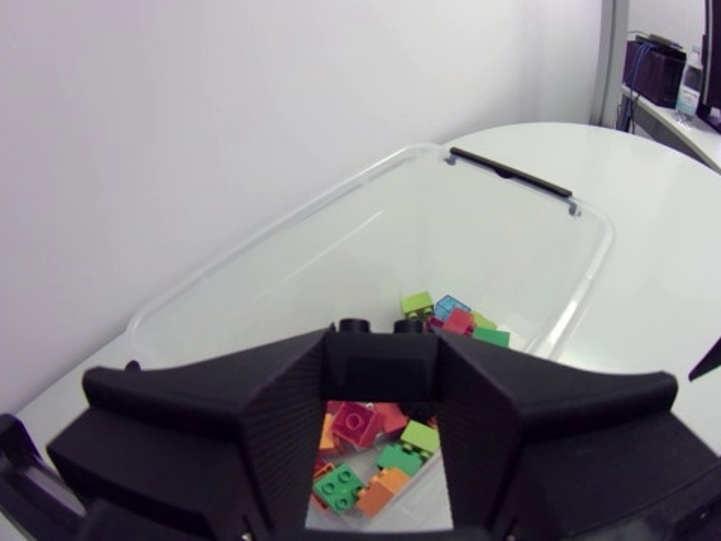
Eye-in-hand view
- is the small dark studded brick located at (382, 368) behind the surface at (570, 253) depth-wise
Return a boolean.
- False
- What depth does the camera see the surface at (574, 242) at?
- 8.2 inches.
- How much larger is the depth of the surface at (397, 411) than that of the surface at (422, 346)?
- 6.9 inches.
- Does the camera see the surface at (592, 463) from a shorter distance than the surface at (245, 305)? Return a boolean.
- True
